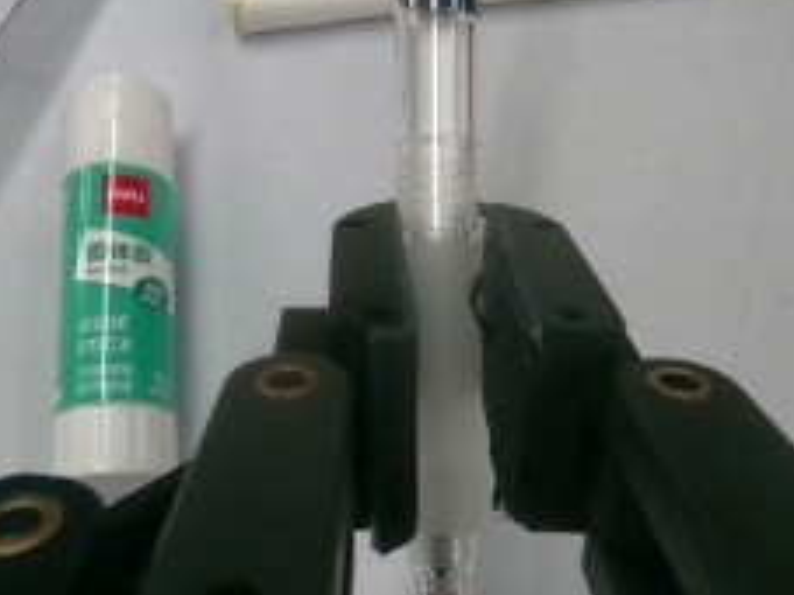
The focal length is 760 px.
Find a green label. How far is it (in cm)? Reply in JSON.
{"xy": [117, 316], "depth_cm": 16.0}
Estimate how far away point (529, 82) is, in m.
0.21
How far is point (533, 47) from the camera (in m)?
0.22
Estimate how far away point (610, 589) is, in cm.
8.2
